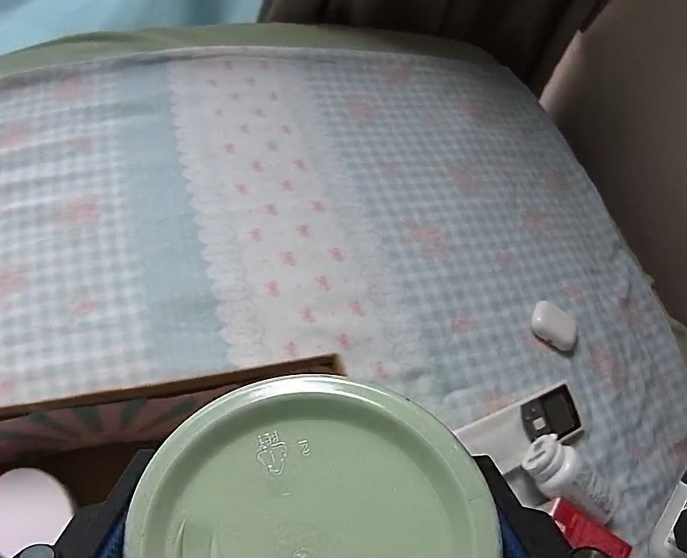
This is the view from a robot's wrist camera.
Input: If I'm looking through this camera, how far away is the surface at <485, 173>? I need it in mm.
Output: The depth is 664 mm.
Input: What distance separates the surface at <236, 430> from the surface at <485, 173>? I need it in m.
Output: They're about 0.635 m apart.
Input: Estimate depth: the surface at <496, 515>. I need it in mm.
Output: Maybe 85 mm.
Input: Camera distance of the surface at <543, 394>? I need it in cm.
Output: 47.6 cm.
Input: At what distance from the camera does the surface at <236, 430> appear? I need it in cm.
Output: About 9.6 cm.
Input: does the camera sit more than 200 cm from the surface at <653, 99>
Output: no
